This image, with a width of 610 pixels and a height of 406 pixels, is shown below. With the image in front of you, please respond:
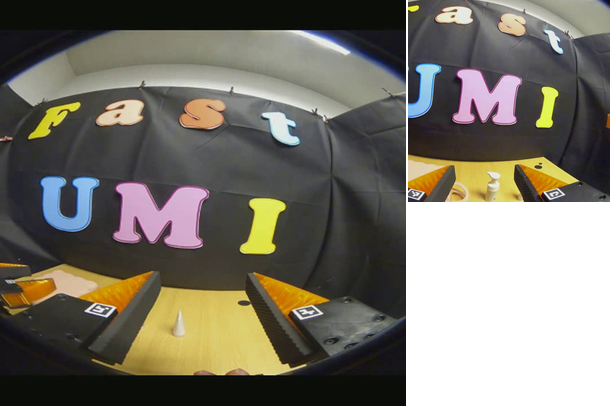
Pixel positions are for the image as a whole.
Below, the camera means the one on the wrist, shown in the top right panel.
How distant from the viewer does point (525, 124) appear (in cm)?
71.3

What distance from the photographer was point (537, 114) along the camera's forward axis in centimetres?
74.4

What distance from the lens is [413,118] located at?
0.475m

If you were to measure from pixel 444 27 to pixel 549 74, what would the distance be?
75.6 centimetres

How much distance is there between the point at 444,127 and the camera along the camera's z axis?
1.767 feet

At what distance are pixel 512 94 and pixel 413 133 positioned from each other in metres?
0.602

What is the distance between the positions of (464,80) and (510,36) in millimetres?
451

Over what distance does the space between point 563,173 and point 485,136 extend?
576mm

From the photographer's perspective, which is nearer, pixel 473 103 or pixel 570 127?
pixel 473 103

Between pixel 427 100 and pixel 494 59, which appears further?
pixel 494 59

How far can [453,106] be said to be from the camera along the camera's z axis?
547 mm

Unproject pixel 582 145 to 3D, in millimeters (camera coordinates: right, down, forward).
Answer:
(622, 380, 789)

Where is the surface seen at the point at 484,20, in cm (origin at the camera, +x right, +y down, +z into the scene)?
(-12.3, -59.8, 61.4)

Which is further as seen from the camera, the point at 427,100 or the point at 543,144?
the point at 543,144

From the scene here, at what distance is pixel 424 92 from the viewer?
484mm

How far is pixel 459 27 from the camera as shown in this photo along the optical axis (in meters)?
0.545

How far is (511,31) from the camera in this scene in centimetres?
70.1
